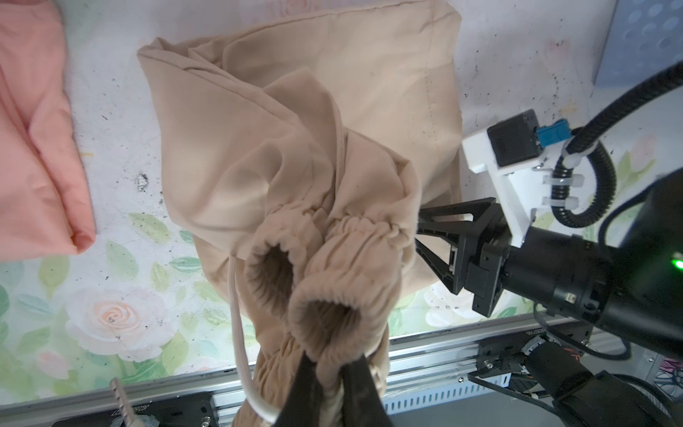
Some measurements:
> How far does the spot at pixel (x=149, y=376) lie from the point of view of this shot (m)? Number only.
0.322
> How far does the spot at pixel (x=513, y=48) lie from the point of view of this shot (m)? Number only.
0.256
> How far does the spot at pixel (x=488, y=79) lie from the point of view of this shot (m)? Number only.
0.261
